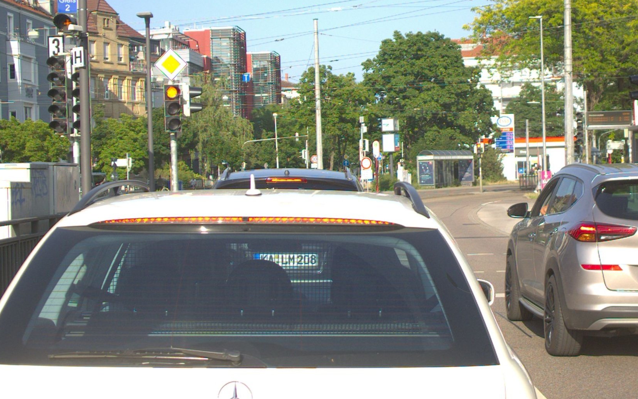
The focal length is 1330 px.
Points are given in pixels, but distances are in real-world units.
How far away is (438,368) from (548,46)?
66163 millimetres

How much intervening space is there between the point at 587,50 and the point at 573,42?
112 cm

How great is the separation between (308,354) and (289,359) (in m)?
0.07

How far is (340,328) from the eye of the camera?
3525 millimetres

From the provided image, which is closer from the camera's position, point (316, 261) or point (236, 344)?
point (236, 344)

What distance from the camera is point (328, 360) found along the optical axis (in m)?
3.39

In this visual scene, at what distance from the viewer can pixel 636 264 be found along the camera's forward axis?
34.1ft

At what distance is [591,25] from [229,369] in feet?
239

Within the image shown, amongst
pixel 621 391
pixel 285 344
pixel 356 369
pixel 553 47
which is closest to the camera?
pixel 356 369

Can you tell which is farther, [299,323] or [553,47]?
[553,47]

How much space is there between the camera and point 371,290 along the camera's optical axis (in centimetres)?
346

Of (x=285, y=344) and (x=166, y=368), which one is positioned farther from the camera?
(x=285, y=344)

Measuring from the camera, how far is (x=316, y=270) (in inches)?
140

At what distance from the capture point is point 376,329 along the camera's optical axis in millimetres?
3822

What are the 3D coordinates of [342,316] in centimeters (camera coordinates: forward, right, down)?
(341, 6, 30)

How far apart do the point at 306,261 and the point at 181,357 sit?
20.3 inches

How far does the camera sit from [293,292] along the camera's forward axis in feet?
12.0

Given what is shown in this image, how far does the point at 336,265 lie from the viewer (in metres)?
3.69

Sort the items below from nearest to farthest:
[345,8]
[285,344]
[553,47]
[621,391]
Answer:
[285,344]
[621,391]
[345,8]
[553,47]

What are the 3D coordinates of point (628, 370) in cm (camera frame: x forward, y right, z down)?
(1051, 246, 135)

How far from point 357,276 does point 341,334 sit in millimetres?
331

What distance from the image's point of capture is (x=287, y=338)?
3421mm

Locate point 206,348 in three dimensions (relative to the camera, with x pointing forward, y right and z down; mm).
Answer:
(3299, -279, 366)
